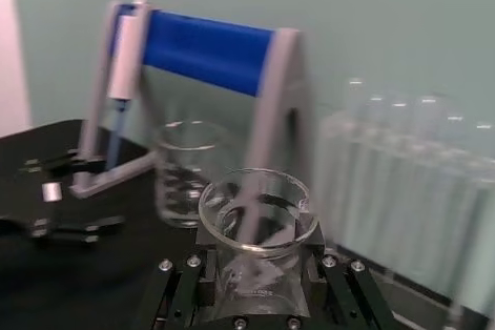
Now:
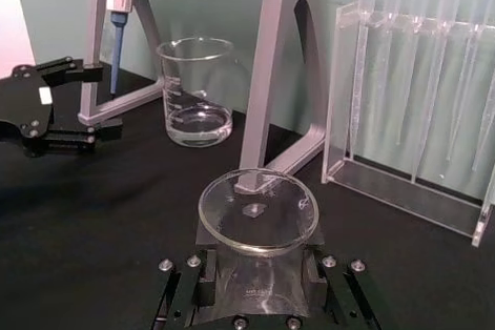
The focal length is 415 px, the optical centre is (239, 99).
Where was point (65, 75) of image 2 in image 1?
[70, 167]
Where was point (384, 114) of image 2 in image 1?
[363, 211]
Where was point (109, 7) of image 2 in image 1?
[113, 92]
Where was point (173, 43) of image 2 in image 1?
[170, 125]
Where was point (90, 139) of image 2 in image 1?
[90, 238]
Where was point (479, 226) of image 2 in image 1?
out of view
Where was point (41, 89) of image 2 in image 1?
[46, 185]
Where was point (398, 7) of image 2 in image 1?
[378, 127]
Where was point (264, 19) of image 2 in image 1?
[257, 127]
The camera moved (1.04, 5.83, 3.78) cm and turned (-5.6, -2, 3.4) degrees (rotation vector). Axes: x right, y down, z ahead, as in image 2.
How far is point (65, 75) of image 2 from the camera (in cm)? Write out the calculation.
Same point in image 1: (70, 167)
Lens distortion: small
Corrected for the turn = (70, 167) rotated by (5.6, 2, -3.4) degrees = (92, 134)
Shift in y = 134 - 75 = 59 px
Pixels from centre = 134 - 99 = 35 px
Depth = (focal length · move down - pixels from centre · move ahead) / shift = (415 · 5.83 - 35 · 3.78) / 59 = (2419.45 - 132.3) / 59 = 2287.15 / 59 = 38.8 cm
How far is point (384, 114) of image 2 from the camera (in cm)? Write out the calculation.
Same point in image 1: (363, 211)
Lens distortion: small
Corrected for the turn = (363, 211) rotated by (5.6, 2, -3.4) degrees = (381, 162)
Shift in y = 162 - 114 = 48 px
Pixels from centre = 162 - 99 = 63 px
Depth = (focal length · move down - pixels from centre · move ahead) / shift = (415 · 5.83 - 63 · 3.78) / 48 = (2419.45 - 238.14) / 48 = 2181.31 / 48 = 45.4 cm
